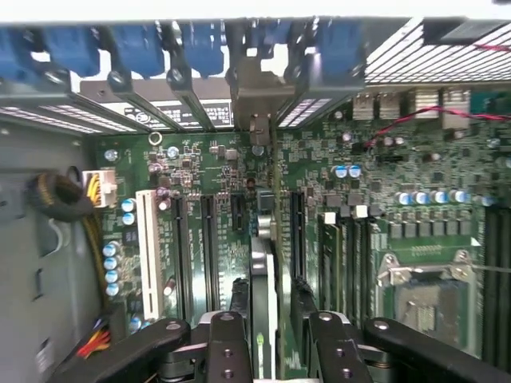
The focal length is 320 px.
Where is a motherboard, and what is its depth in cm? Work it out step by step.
Location: (377, 219)
Edges: (106, 268), (484, 221)
Size in pixels = √((484 − 106)² + (268 − 221)²) = 381 px
Physical size ≈ 27.1 cm
Distance from the camera = focal length × physical size / size in pixels = 320 × 27.1 / 381 = 22.8 cm
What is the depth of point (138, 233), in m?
0.212
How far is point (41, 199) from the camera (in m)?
0.152
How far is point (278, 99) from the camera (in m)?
0.118
